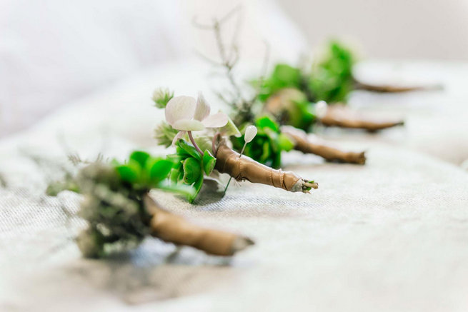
> What is the depth value of the brown twine wrapping at (192, 232)? (Unit: centimeters) Number only.
34.1
> Estimate depth: the leafy sprig at (191, 166). (Unit: centimeters) Number only.
39.5
> Give me the direct distance from the leafy sprig at (191, 166) to the succulent boutonniere at (213, 148). (Unit: centimeters) Number only.
2.2
> What's the depth of the point at (148, 175) in this frame? (Unit: centimeters) Number only.
35.5
> what is distance of the white flower at (191, 115) to the camera
(Unit: centimeters) Number only.
38.7
